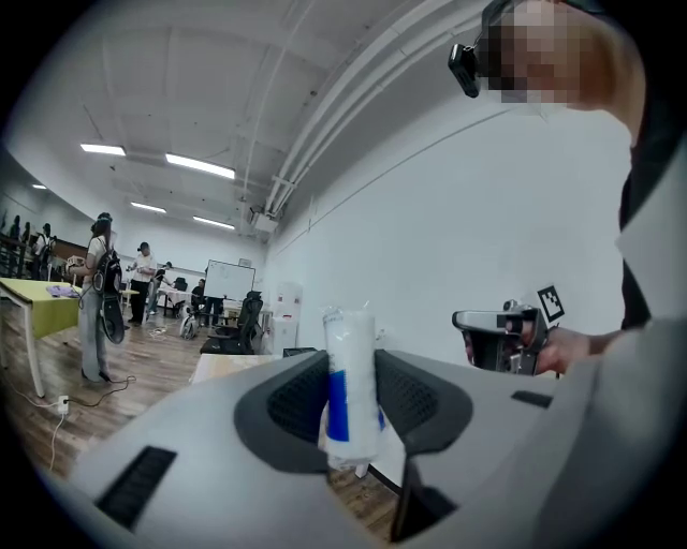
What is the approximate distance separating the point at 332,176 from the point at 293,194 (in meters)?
1.828

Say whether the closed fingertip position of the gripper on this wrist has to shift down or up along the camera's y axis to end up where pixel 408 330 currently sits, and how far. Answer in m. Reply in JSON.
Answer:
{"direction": "down", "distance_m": 0.248}

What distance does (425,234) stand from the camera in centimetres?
81.2

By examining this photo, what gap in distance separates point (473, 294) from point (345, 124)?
5.500 feet

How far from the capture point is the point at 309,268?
6.557ft

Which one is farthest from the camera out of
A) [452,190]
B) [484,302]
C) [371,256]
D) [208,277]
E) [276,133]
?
[208,277]

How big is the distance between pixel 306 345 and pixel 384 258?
4.306ft

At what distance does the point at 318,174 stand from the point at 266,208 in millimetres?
1288

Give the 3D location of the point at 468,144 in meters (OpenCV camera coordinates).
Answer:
(0.679, -0.719, 0.621)

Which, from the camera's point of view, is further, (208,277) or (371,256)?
(208,277)

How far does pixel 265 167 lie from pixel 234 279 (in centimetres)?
275.0

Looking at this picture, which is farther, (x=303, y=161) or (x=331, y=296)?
(x=303, y=161)

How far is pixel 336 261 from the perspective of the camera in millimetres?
1494

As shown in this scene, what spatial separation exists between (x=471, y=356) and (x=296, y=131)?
3153mm

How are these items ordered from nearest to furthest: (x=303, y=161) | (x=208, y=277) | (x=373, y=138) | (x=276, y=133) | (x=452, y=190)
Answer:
(x=452, y=190) < (x=373, y=138) < (x=303, y=161) < (x=276, y=133) < (x=208, y=277)

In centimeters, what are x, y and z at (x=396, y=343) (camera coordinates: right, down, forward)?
(27.8, 38.6, 82.7)

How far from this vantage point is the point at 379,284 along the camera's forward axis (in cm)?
101.5

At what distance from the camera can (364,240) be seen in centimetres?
121.6

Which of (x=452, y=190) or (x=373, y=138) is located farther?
(x=373, y=138)

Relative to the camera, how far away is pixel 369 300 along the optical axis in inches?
41.47

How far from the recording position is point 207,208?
3.801 metres

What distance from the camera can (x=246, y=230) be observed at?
4.981m

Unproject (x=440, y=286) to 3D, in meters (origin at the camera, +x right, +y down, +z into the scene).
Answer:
(0.450, 0.063, 0.705)

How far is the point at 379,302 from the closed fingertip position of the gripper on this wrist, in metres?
0.908

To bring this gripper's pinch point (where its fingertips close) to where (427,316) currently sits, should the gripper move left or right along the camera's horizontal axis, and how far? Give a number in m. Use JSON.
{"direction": "right", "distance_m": 0.391}

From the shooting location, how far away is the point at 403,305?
85.4 centimetres

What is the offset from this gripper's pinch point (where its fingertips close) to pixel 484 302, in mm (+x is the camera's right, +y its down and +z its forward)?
(552, 65, 421)
